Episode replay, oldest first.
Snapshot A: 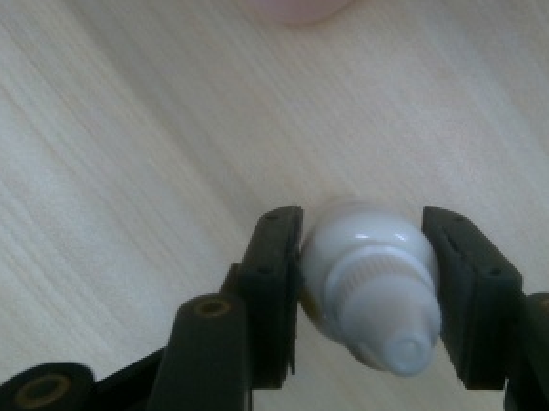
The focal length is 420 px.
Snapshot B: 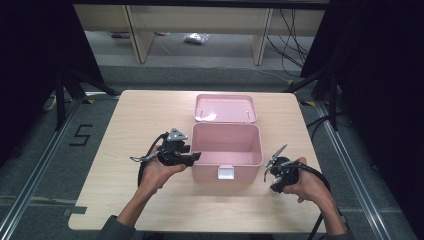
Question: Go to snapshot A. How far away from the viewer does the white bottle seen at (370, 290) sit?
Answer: about 7 cm

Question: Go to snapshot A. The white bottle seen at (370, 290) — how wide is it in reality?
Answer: about 3 cm

